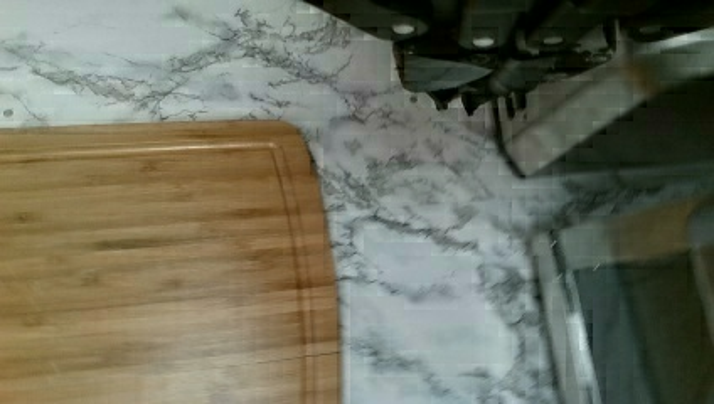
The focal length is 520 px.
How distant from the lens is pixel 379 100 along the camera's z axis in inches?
16.36

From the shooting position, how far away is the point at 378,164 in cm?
40.3

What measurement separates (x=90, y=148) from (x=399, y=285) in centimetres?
23.4

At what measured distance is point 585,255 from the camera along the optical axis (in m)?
0.32

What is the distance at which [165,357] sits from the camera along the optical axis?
0.33 meters

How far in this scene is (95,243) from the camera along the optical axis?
33.7 cm

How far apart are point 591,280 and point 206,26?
0.34 meters

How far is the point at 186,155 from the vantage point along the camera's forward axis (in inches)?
14.17

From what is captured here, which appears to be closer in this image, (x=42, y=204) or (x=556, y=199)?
(x=42, y=204)

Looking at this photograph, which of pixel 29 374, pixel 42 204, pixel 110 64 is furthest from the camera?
pixel 110 64

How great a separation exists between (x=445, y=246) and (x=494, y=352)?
85mm

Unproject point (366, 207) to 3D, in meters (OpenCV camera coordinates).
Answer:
(0.001, 0.008, 0.393)

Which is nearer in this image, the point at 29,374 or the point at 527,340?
the point at 29,374

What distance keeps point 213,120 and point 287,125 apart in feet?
0.19

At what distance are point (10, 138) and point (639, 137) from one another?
47.9 centimetres

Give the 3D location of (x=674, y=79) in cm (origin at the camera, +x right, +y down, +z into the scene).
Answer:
(15.7, -5.9, 26.5)

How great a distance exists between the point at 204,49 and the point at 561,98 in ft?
0.86

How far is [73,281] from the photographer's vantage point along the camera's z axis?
33.0cm

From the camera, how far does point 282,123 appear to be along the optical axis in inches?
14.83

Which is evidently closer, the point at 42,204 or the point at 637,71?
the point at 637,71

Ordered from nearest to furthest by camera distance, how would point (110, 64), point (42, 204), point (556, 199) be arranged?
point (42, 204)
point (110, 64)
point (556, 199)

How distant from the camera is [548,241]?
0.35 metres

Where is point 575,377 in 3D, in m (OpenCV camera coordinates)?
(0.141, 0.122, 0.351)
